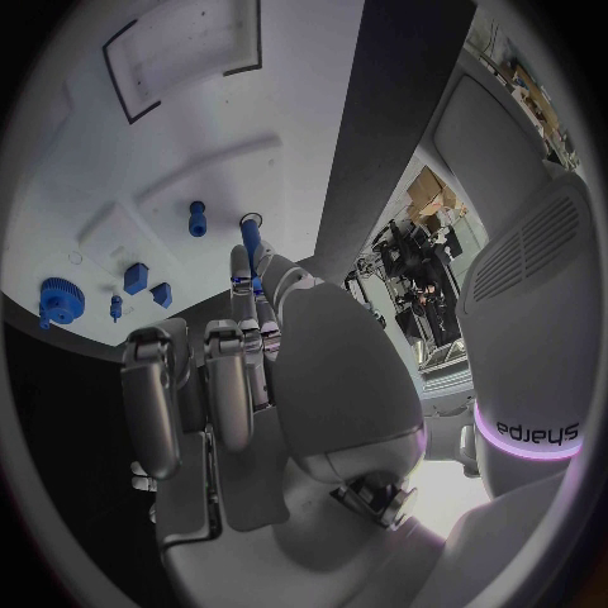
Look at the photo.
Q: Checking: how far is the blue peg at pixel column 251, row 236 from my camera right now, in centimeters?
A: 13.7 centimeters
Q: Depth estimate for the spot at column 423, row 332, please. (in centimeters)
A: 247.4 centimeters
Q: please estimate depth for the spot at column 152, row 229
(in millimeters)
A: 103 millimeters
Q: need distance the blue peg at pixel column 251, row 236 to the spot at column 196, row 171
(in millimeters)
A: 61 millimeters
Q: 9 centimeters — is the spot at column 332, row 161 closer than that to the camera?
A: no
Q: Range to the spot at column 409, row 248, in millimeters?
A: 2301 millimeters
